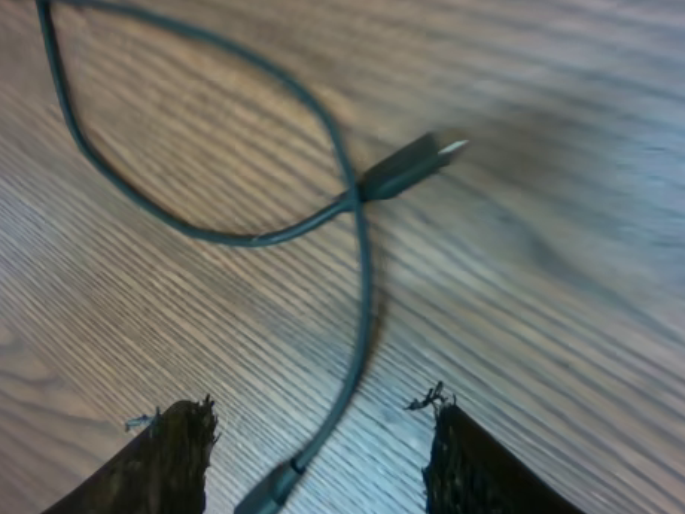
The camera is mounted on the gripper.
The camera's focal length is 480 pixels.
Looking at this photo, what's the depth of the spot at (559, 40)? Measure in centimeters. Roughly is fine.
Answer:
The spot at (559, 40) sits about 13 cm away.
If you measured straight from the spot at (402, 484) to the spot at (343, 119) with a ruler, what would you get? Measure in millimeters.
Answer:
Best guess: 121 mm.
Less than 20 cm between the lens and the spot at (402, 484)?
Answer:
yes
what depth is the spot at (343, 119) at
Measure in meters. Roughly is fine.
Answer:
0.16 m, roughly.
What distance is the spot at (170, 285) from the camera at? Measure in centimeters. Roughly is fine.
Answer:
About 19 cm.
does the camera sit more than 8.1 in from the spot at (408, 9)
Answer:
no
